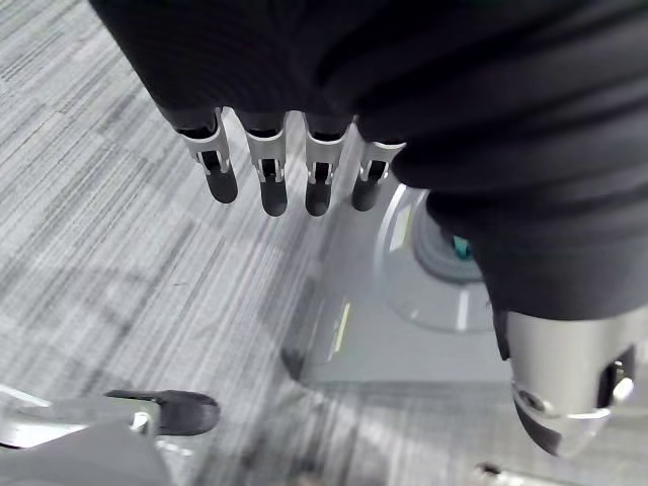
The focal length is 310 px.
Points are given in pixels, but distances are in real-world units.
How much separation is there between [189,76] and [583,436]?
165mm

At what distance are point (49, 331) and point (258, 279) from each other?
334 millimetres

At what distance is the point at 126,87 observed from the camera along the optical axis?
0.644 metres

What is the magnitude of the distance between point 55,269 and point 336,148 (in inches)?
22.85

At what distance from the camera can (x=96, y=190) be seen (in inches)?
22.01

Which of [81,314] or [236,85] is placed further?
[81,314]

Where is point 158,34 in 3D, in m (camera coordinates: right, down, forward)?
(-0.033, -0.041, 0.058)

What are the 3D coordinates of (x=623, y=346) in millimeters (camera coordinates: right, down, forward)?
(69, 22, 72)

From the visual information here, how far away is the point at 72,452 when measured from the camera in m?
0.242

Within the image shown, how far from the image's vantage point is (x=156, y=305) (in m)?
0.542

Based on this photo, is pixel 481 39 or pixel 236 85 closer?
pixel 481 39

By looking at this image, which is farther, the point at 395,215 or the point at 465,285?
the point at 395,215

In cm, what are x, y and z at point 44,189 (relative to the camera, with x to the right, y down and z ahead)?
(-49.3, -10.9, 52.3)

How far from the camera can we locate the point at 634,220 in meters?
0.054

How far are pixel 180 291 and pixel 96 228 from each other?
178 mm

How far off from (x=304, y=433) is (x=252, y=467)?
104 millimetres

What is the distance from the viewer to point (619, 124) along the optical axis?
0.146ft

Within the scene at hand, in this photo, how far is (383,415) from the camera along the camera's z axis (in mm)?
671

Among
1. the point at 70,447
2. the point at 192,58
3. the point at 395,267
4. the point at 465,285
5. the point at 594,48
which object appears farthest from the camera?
the point at 395,267

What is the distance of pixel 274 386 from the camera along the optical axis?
23.14 inches

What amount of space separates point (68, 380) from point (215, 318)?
22.3cm

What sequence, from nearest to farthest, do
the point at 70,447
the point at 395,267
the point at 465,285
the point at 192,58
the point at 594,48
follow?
the point at 594,48
the point at 192,58
the point at 70,447
the point at 465,285
the point at 395,267

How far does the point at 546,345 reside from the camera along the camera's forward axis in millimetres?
79
